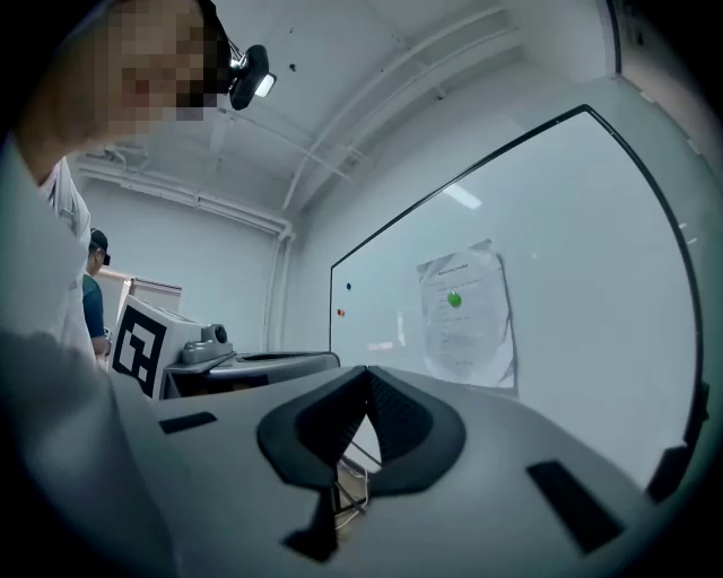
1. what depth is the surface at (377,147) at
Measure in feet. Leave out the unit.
6
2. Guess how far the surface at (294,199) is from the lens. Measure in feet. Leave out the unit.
8
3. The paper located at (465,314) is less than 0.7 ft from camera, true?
Nope
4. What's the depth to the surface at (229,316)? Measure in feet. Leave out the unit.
6
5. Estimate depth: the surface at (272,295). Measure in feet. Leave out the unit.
7
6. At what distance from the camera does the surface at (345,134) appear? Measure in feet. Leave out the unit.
5
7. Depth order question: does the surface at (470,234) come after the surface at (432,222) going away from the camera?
Nope
